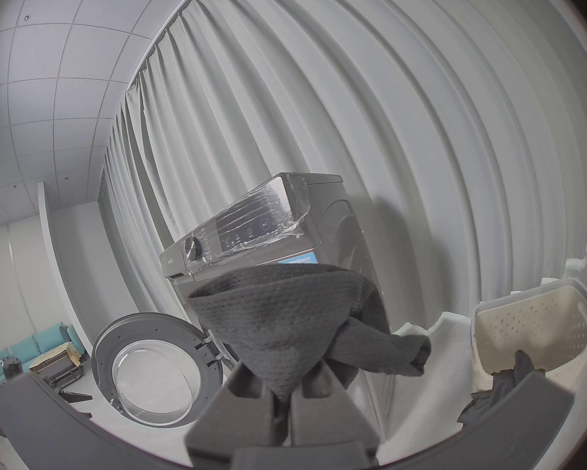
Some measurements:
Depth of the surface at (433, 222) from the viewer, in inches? Roughly 27.6 in.
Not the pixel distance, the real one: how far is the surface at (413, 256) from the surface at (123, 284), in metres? Looks like 4.760 m.
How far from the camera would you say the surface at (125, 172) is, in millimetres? About 1479 mm.
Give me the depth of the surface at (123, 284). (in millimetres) Estimated at 2890 mm.
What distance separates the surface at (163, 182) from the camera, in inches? The camera is 49.2 in from the surface at (163, 182).
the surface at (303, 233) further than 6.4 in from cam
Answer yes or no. Yes
